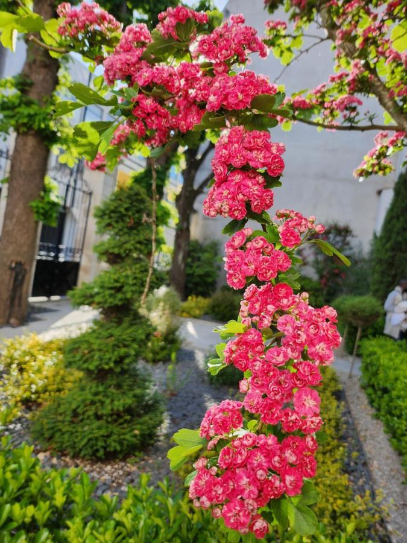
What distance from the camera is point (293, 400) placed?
0.91 m

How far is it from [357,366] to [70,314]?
6.31 m

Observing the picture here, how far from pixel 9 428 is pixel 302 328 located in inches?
139

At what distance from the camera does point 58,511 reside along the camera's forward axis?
1910 millimetres

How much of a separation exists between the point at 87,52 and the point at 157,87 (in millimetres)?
622

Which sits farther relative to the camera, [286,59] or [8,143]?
[8,143]

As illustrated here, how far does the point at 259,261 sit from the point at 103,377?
2737 mm

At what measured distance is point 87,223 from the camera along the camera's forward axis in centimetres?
1105

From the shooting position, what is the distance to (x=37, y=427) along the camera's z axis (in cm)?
321

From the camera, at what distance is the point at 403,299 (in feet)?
22.0

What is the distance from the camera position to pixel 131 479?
2.93m

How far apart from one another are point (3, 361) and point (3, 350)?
197mm

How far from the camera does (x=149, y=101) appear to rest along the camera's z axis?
1.27m

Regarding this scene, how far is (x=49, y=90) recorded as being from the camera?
6.25m

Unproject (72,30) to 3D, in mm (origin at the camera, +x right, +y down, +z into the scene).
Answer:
(-556, -1023, 1574)

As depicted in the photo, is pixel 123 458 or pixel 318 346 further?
pixel 123 458

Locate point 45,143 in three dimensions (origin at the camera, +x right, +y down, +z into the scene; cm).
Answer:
(-265, -214, 621)

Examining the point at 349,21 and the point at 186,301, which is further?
the point at 186,301

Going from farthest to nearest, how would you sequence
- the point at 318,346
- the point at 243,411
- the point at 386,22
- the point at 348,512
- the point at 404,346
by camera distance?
the point at 404,346 → the point at 386,22 → the point at 348,512 → the point at 243,411 → the point at 318,346

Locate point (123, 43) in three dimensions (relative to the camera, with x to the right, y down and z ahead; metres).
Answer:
(-0.30, -0.85, 1.39)

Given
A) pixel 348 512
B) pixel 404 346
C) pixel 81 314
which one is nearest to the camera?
pixel 348 512

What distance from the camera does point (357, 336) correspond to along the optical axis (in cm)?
652

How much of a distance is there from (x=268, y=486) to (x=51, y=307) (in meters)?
8.97
